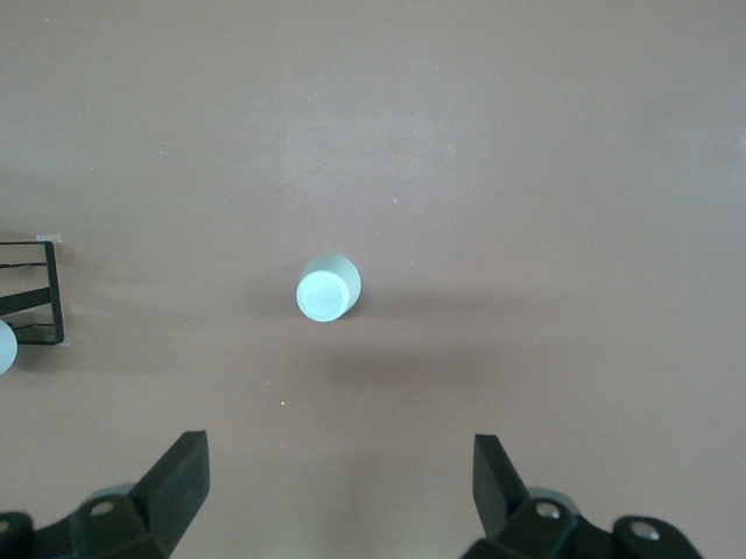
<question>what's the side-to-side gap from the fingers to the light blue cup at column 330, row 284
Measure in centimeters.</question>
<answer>Left by 3.4 cm.</answer>
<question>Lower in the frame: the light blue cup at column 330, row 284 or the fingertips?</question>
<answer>The fingertips.</answer>
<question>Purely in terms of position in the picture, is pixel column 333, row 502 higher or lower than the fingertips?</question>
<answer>Lower.</answer>
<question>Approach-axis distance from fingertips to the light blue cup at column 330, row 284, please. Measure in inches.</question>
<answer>12.5 in.</answer>
